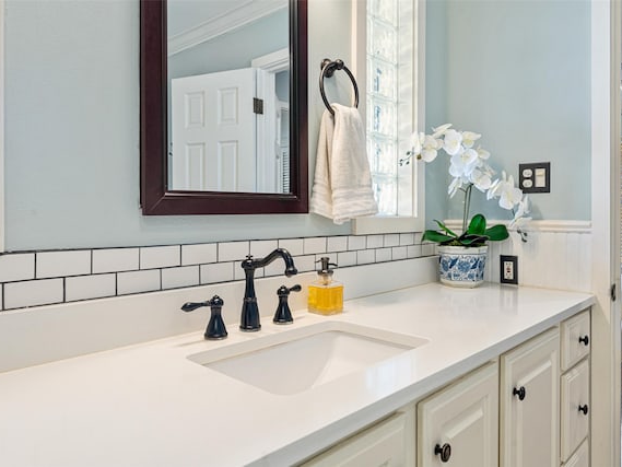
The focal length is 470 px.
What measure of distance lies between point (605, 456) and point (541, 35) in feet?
5.03

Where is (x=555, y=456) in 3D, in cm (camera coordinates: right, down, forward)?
(71, 65, 135)

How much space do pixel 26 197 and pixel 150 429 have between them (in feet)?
1.74

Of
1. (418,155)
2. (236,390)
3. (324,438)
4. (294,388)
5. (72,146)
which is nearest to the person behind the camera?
(324,438)

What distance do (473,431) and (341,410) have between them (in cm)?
46

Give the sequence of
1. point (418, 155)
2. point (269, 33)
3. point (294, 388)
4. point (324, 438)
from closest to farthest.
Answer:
point (324, 438)
point (294, 388)
point (269, 33)
point (418, 155)

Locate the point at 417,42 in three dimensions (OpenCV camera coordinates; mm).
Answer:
(415, -747, 1826)

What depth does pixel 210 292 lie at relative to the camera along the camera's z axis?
113 centimetres

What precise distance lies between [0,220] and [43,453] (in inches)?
18.3

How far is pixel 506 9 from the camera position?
72.8 inches

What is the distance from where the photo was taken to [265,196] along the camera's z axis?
4.26 feet

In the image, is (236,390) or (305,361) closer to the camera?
(236,390)

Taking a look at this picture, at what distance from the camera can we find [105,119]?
3.24 feet

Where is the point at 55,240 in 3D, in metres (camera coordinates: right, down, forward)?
(-0.49, 0.01, 0.92)

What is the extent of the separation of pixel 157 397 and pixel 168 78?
719 mm

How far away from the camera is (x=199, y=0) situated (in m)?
1.18

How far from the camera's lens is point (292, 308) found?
1.31 m

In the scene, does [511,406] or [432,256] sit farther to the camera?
[432,256]

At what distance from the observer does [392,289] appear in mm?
1671

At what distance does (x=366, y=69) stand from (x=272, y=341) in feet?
3.49

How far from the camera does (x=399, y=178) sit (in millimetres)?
1856

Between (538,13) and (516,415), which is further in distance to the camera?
(538,13)

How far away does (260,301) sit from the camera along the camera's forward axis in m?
1.23
